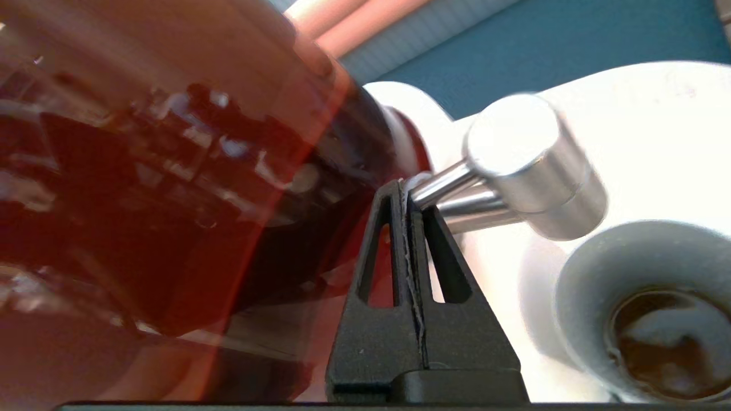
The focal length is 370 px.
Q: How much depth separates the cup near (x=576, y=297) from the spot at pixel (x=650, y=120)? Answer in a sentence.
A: Relative to the camera, the spot at pixel (x=650, y=120) is deeper than the cup near (x=576, y=297) by 0.143 metres.
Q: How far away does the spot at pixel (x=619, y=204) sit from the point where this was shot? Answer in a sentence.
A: The distance from the camera to the spot at pixel (x=619, y=204) comes out to 0.322 metres.
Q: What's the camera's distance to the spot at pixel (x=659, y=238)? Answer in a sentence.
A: In this image, the depth of the spot at pixel (x=659, y=238) is roughly 0.171 metres.
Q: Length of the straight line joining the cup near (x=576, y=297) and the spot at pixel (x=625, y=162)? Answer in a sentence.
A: Measured in 3D, the distance from the cup near (x=576, y=297) to the spot at pixel (x=625, y=162) is 0.211 metres.
